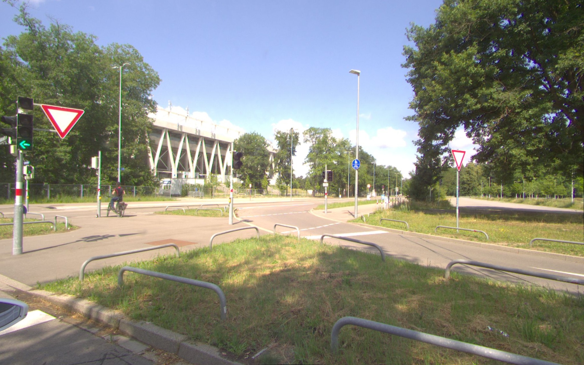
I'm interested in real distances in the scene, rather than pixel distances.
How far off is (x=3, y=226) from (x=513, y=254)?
16.2 metres

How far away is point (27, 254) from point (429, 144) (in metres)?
21.6

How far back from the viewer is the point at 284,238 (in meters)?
8.71

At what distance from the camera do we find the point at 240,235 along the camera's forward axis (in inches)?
387

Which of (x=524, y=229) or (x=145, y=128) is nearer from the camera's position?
(x=524, y=229)

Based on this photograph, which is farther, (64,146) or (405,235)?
(64,146)

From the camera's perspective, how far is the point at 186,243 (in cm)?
839

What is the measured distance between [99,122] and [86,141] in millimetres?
3853

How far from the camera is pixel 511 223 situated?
49.5 feet

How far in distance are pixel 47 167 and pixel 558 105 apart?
48.7 metres

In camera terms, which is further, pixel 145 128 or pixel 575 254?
pixel 145 128

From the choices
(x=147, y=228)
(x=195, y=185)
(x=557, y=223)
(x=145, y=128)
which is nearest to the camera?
(x=147, y=228)

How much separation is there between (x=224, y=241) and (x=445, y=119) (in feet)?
52.0

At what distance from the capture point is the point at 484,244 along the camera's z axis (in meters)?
9.06

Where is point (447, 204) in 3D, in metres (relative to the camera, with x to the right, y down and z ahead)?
(17.36, 1.73, 33.32)

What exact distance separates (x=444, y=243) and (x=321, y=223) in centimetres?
658

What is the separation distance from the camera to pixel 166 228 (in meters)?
11.1

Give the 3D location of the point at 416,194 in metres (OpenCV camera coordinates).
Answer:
(14.37, 0.69, 34.57)

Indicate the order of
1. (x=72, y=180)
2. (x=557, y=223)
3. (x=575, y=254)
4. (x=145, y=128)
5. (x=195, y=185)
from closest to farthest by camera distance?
(x=575, y=254) < (x=557, y=223) < (x=72, y=180) < (x=145, y=128) < (x=195, y=185)

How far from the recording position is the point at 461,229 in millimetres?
12052

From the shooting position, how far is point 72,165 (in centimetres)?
3877

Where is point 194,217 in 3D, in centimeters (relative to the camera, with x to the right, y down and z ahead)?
(-522, 154, 1593)

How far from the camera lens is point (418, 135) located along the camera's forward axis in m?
18.4
